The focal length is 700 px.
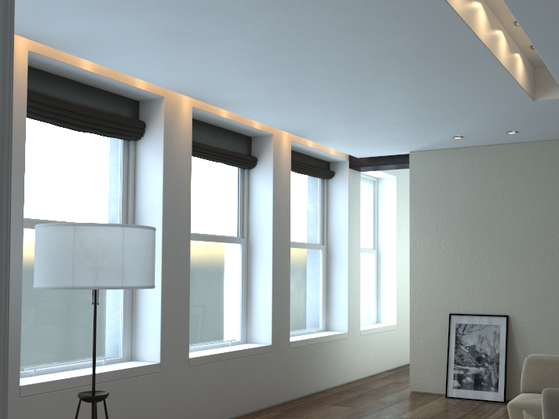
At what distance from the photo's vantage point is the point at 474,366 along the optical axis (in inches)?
313

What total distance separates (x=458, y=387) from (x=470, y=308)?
932mm

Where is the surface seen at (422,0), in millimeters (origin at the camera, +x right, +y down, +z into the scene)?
(810, -1180, 3960)

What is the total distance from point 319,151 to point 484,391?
11.5ft

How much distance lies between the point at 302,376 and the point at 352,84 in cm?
387

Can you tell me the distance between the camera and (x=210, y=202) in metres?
7.35

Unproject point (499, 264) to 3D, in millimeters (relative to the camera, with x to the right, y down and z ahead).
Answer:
(2577, 637, 8034)

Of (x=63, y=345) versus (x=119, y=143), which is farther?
(x=119, y=143)

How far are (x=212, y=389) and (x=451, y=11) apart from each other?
417 centimetres

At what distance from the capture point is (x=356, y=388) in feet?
28.8

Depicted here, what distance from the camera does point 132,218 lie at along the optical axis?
6.28m

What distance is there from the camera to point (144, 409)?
5.82 metres

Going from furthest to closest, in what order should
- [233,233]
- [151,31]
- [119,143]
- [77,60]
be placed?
1. [233,233]
2. [119,143]
3. [77,60]
4. [151,31]

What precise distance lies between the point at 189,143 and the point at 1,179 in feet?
15.1

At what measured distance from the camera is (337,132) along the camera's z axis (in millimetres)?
7647

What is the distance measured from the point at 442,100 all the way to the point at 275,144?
2.25m

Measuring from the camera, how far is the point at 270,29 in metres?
4.47

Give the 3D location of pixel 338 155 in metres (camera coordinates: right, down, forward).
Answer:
(0.79, -0.71, 9.21)

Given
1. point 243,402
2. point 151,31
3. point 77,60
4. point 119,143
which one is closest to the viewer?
point 151,31

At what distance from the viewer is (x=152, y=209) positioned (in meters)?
6.19

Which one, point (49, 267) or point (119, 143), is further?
point (119, 143)

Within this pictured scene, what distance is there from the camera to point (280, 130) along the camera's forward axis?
794 cm

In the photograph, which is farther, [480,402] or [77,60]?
[480,402]
